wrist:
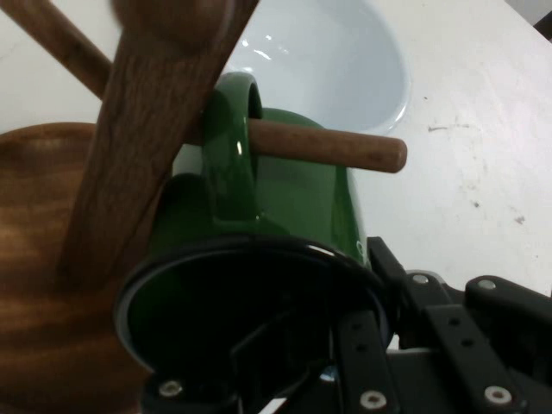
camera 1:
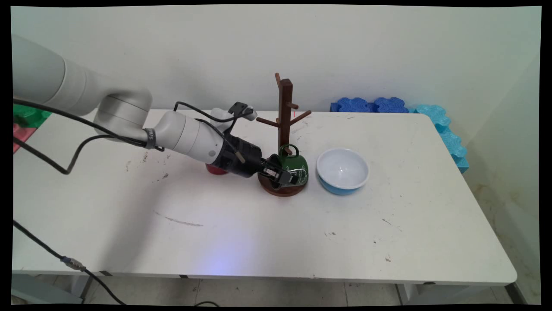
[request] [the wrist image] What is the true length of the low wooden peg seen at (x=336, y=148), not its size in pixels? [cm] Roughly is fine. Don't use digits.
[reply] Five centimetres.
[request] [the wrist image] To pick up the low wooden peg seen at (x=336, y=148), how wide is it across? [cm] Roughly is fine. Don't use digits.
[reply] One centimetre.
